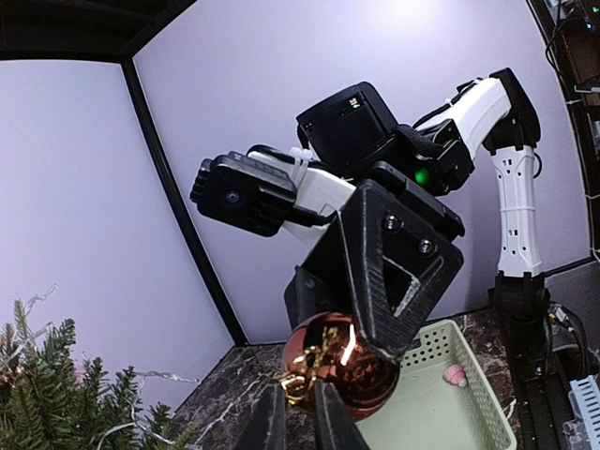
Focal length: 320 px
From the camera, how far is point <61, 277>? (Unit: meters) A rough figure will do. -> 0.55 meters
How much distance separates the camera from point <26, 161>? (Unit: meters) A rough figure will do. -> 0.52 meters
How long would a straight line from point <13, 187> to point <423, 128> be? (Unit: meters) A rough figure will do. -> 0.73 meters
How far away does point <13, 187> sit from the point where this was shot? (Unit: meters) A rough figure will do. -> 0.49 meters
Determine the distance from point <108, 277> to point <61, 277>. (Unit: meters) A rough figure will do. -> 0.12 meters
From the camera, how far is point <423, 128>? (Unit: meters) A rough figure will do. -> 0.30 meters
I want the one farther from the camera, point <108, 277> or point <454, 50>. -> point <108, 277>
